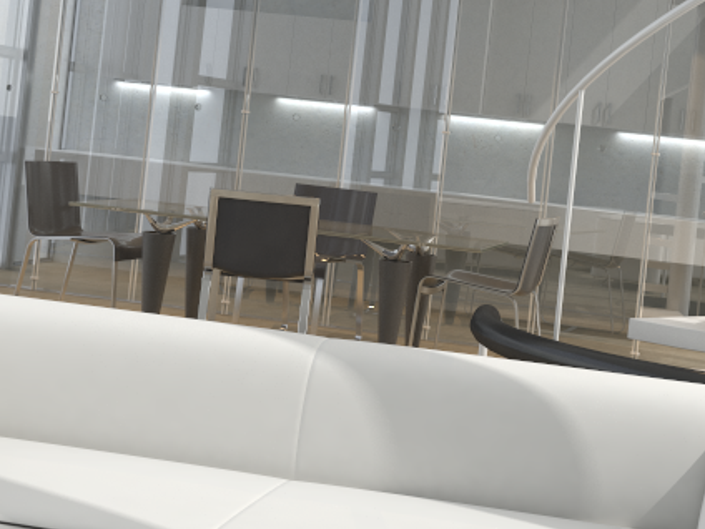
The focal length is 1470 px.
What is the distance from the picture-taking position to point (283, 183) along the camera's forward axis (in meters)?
9.62

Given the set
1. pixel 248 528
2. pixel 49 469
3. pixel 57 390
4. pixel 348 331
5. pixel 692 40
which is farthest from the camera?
pixel 348 331

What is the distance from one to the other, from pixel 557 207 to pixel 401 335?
129 cm

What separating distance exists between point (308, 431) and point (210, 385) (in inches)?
11.3

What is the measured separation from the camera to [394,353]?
3.86 metres

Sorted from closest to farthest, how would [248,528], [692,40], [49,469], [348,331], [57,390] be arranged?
[248,528], [49,469], [57,390], [692,40], [348,331]

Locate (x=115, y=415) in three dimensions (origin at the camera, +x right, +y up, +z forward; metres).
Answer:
(-0.61, -0.38, 3.94)

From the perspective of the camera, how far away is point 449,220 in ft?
30.6

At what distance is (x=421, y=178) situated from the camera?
9372 millimetres

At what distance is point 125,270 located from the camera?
997 centimetres

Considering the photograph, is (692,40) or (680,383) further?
(692,40)

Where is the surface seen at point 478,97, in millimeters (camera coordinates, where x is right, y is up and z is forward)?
(791, 1054, 9251)

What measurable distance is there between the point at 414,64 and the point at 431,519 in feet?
20.2

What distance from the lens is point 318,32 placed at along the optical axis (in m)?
9.51

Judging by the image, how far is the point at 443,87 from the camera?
30.5ft

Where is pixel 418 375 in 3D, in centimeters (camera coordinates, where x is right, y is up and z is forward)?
(17, -28, 379)

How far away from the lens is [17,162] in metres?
10.1

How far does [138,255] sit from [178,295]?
143cm

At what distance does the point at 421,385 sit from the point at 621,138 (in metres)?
5.57

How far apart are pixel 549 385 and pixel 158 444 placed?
102cm

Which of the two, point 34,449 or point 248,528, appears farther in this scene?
point 34,449

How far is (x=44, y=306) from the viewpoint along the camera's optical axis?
4.11 meters
